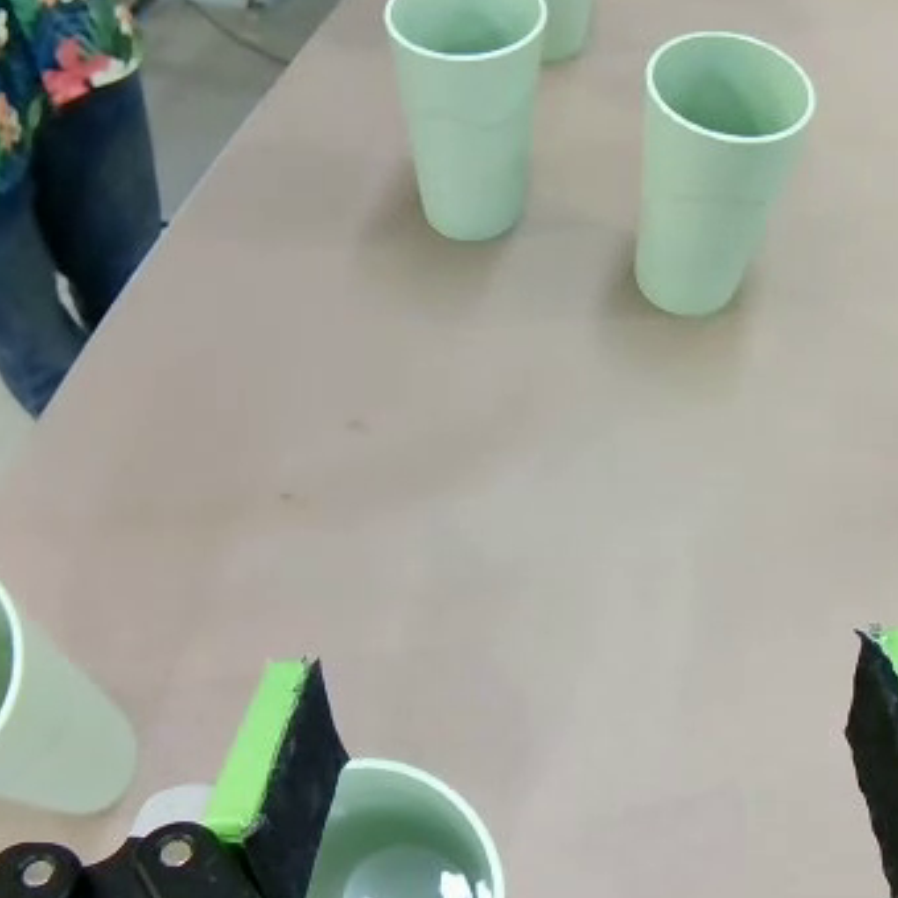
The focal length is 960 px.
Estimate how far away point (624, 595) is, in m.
0.492
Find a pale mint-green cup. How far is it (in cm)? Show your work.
Pixel: (730, 101)
Endpoints: (644, 170), (784, 178)
Size in the image = sqrt((784 - 644)^2 + (178 - 170)^2) = 140 px
Actual size ≈ 7.4 cm
Distance from the camera = focal length * actual size / size in the image = 960 * 7.4 / 140 = 50.7 cm
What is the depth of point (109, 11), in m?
0.788
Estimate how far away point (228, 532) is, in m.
0.512
